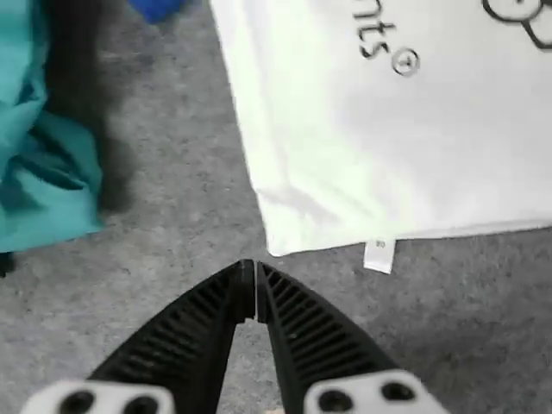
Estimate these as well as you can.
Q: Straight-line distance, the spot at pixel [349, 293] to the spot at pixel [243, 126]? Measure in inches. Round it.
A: 4
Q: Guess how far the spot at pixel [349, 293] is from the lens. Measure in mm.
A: 222
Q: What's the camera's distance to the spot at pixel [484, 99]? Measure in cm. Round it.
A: 19
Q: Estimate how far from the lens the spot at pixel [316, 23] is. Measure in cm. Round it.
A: 19
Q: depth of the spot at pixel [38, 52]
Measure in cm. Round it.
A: 17
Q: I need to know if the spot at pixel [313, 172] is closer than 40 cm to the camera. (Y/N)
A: Y
